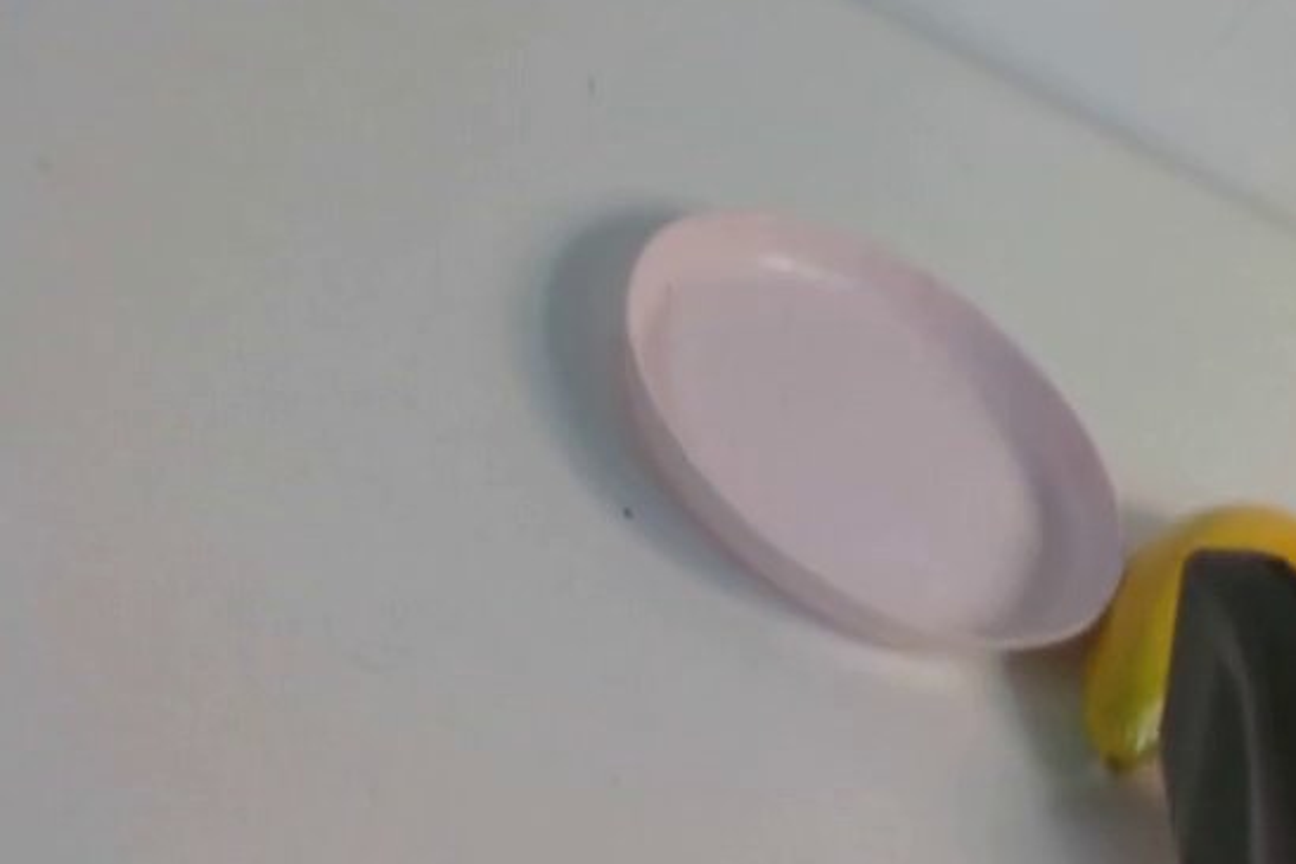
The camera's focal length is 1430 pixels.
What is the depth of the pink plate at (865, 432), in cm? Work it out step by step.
Physical size ≈ 17.6 cm
Opposite edges: (630, 272), (1102, 609)
Apparent size = √((1102 - 630)² + (609 - 272)²) = 580 px
Depth = focal length × physical size / apparent size = 1430 × 17.6 / 580 = 43.4 cm
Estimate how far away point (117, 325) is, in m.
0.349
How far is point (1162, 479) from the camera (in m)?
0.538
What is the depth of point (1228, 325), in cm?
67.5
